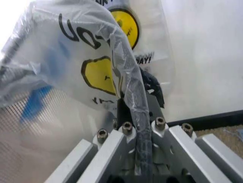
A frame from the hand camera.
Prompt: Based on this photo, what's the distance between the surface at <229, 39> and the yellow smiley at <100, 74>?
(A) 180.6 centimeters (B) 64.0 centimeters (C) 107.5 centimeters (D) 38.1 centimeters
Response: (D) 38.1 centimeters

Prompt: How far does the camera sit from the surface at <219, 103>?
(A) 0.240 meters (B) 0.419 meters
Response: (B) 0.419 meters

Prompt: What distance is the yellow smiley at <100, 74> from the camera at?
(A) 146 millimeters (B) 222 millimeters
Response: (A) 146 millimeters

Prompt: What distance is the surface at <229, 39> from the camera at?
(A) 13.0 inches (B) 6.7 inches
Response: (A) 13.0 inches

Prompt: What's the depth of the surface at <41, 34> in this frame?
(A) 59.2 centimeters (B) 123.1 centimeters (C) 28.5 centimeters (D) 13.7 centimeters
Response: (D) 13.7 centimeters

